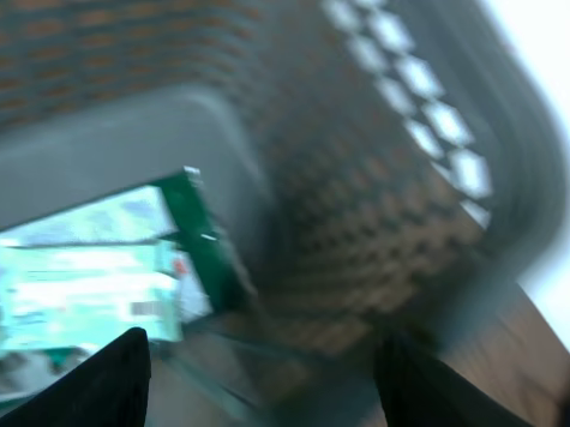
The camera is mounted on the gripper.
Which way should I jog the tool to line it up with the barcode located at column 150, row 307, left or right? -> Left.
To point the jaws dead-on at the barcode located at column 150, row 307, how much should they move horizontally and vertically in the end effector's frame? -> Left by 0.090 m and down by 0.139 m.
